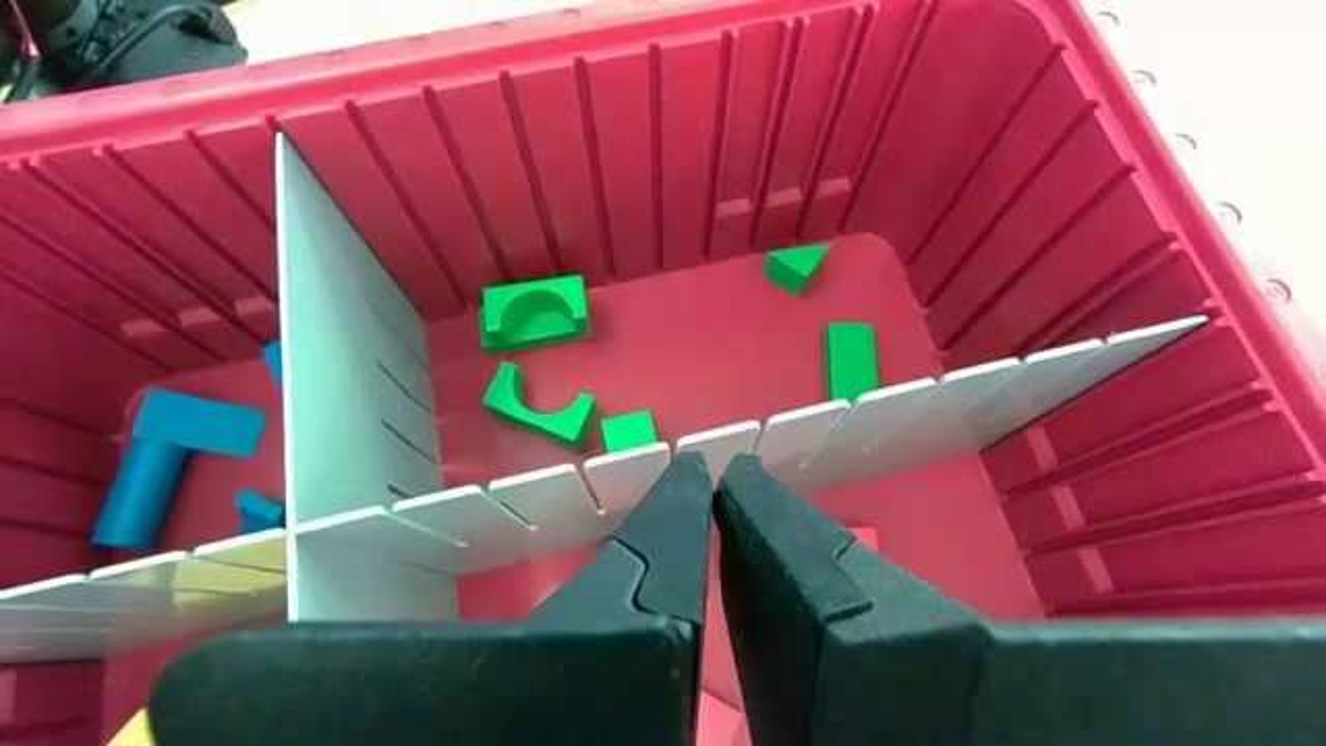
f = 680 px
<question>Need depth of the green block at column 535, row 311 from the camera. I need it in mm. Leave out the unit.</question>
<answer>332</answer>
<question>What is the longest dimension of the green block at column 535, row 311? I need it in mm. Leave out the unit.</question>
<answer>49</answer>
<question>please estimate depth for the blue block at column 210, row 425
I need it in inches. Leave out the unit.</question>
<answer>12.1</answer>
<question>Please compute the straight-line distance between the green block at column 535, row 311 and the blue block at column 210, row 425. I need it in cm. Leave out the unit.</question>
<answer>15.7</answer>
